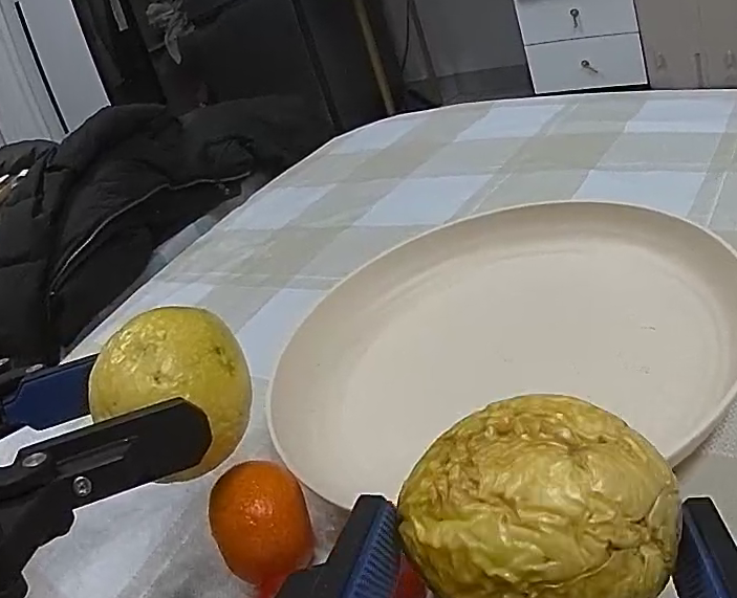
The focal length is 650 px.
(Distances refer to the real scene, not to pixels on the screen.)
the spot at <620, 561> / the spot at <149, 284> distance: 0.504 meters
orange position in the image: <261, 519>
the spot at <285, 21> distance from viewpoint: 2.133 meters
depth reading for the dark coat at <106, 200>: 0.822 meters
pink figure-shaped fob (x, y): Not in the image
